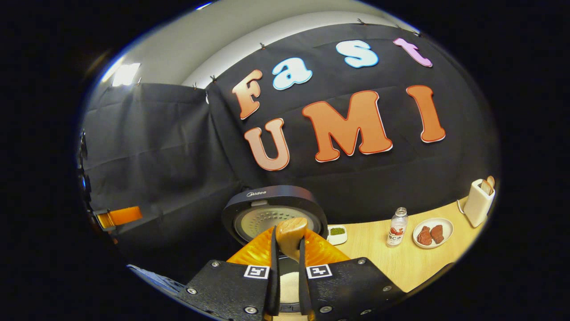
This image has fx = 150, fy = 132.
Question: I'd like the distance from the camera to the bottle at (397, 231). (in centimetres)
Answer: 30.9

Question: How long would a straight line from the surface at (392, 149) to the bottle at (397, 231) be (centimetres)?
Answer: 38.8

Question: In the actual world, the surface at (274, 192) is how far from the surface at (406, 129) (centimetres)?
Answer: 62.9

